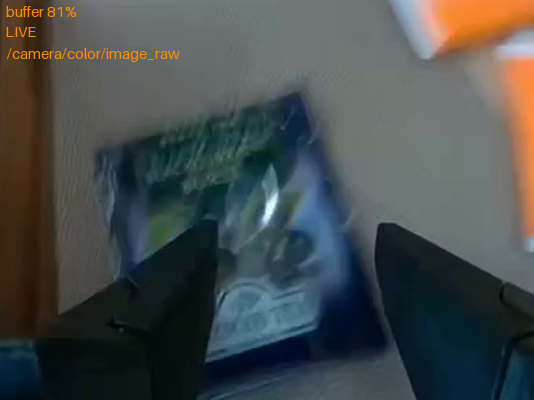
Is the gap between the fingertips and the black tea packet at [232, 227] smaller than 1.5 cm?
No

